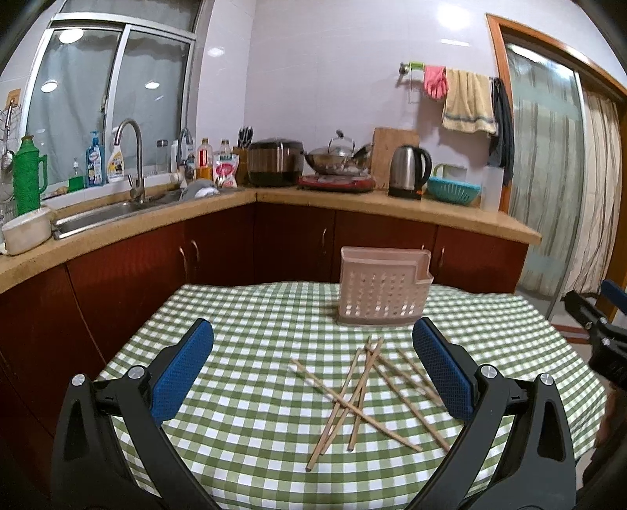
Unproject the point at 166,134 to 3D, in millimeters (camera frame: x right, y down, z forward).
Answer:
(-922, -742, 1176)

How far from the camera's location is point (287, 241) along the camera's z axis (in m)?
0.995

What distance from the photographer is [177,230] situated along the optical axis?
656 millimetres

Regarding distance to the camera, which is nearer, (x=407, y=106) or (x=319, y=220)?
(x=319, y=220)

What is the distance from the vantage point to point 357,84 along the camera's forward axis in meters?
1.157

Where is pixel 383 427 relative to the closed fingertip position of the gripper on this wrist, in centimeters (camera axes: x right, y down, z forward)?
(9.3, 19.6, 11.9)

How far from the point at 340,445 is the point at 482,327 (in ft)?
1.374

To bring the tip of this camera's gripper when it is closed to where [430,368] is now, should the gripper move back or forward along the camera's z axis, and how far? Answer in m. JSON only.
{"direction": "back", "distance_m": 0.042}

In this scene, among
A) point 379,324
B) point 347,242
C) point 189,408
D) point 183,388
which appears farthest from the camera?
point 347,242

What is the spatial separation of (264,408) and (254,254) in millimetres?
837

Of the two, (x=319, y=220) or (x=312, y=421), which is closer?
(x=312, y=421)

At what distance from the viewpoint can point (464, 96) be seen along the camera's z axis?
2.816ft

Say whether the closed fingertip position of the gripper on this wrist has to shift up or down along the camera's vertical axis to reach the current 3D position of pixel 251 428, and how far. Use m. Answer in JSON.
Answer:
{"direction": "down", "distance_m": 0.192}

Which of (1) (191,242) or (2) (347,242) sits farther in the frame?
(2) (347,242)

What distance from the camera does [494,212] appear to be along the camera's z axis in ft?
2.896

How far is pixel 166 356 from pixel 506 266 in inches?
36.82

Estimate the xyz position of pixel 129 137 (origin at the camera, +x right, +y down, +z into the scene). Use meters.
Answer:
(-0.958, -0.602, 0.869)

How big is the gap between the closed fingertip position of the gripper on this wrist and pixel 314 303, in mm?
428

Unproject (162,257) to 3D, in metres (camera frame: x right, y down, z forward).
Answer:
(-0.447, 0.011, 0.615)

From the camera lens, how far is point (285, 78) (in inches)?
51.55

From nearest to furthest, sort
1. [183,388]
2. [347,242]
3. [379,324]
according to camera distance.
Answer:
[183,388], [379,324], [347,242]

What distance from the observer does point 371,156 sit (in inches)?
48.58

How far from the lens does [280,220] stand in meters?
0.979

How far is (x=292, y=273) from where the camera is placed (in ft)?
3.406

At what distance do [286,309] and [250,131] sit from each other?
1.066 m

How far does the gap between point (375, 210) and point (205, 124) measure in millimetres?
1191

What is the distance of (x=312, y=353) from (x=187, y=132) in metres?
1.120
